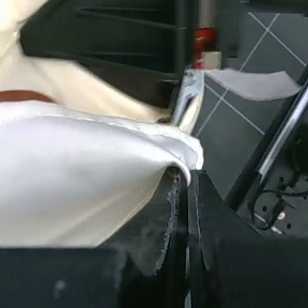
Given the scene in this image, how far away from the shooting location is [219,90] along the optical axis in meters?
0.470

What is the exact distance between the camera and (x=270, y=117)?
0.492 metres

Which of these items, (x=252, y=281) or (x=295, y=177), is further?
(x=295, y=177)

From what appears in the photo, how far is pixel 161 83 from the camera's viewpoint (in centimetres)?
19.5

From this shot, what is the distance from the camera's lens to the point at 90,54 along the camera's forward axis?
191mm

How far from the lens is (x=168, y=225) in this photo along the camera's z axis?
0.296 ft

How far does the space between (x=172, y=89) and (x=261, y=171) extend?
318 mm

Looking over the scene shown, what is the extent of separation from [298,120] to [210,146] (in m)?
0.117

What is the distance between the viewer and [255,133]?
48.6cm

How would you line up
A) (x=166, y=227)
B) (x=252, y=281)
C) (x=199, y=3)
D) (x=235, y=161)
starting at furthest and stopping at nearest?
1. (x=235, y=161)
2. (x=199, y=3)
3. (x=166, y=227)
4. (x=252, y=281)

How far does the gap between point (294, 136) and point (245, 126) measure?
62mm

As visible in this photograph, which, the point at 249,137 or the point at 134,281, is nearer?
the point at 134,281

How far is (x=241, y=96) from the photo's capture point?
479mm

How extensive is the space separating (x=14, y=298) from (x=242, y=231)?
5.8cm

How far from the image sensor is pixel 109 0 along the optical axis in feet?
0.568

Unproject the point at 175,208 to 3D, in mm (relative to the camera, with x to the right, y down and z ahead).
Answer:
(5, 13, 101)

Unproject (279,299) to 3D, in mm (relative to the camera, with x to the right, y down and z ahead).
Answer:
(9, 11, 32)
